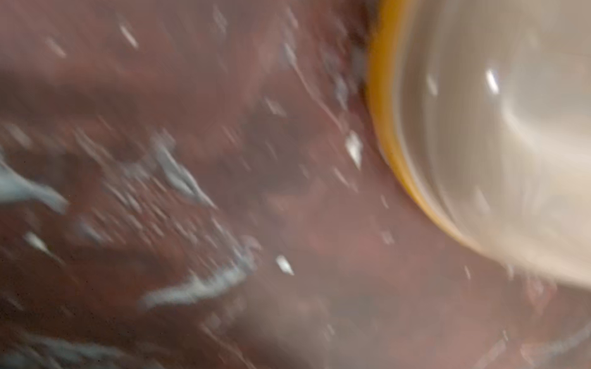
Q: In three-dimensional space, how far apart are the spot at (316, 22) and the spot at (502, 346)? Round it.
A: 6 inches
Q: What's the depth of the spot at (321, 107) in this frame? Round it.
A: 5 inches
Q: Estimate, in the real 3D scene, the distance from the spot at (504, 243) to the spot at (500, 299). Round it.
A: 3 inches
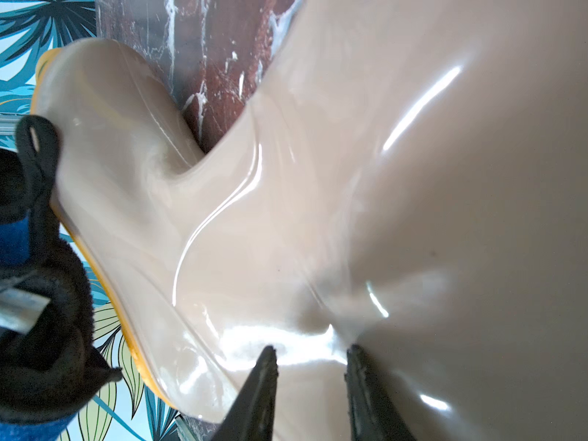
Q: In three-dimensional space, how far apart are the spot at (360, 403) and the spot at (17, 154)? Round it.
A: 8 inches
Q: What's the depth of the spot at (68, 203) in this frame? Round it.
A: 6 inches
Q: Estimate, in the real 3D scene, the distance from the spot at (57, 352) to the spot at (197, 364). Round it.
A: 3 inches
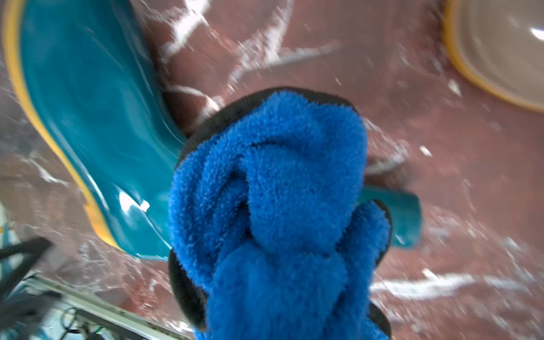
Q: In three-dimensional space, how far apart are the spot at (438, 329) and the spot at (281, 46)? Round it.
A: 11 inches
Q: What's the depth of the spot at (425, 261) in this frame? Round it.
A: 6 inches
Q: Estimate, in the real 3D scene, the distance from the spot at (390, 314) to the spot at (425, 261). Round it.
A: 5 inches
